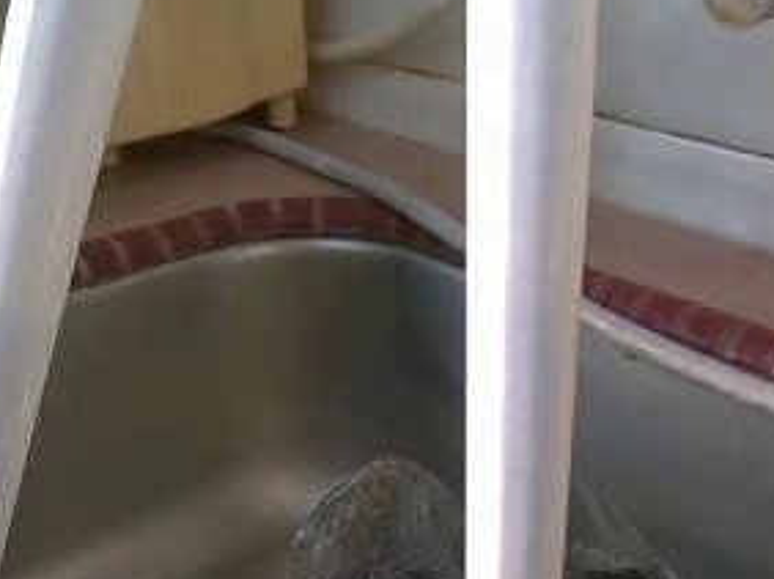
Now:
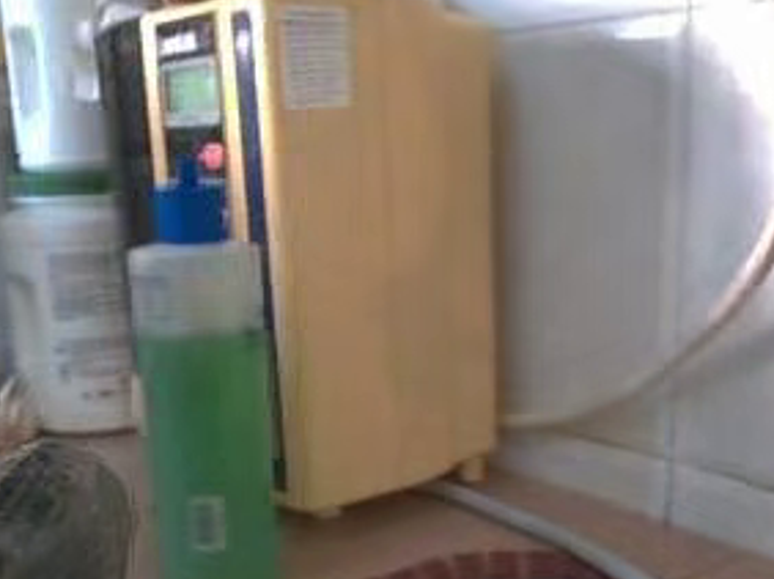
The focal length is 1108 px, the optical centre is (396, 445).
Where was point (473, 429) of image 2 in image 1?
[278, 62]
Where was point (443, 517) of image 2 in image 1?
[241, 165]
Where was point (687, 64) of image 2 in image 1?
out of view
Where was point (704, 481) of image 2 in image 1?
hidden
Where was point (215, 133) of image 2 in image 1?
out of view
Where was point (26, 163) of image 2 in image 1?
out of view
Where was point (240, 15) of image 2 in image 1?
out of view
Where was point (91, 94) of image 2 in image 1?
out of view
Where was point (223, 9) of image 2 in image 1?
out of view
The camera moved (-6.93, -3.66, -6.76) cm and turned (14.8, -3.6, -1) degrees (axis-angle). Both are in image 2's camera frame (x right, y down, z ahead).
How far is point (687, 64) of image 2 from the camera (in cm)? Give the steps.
Match in image 1: out of view, so can't triangulate
Estimated depth ≈ 55.6 cm
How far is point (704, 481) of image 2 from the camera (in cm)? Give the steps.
Match in image 1: hidden, so can't triangulate
Estimated depth ≈ 59.5 cm
